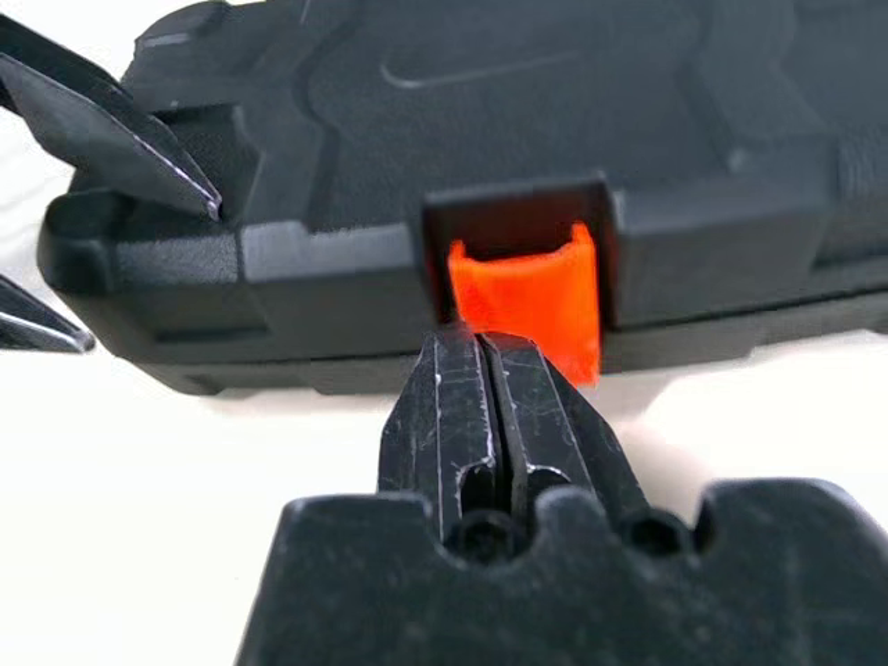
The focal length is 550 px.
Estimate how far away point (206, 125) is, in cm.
13.7
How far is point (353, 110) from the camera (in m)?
0.132
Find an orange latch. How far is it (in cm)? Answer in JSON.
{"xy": [526, 299], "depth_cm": 10.5}
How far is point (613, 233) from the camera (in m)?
0.101
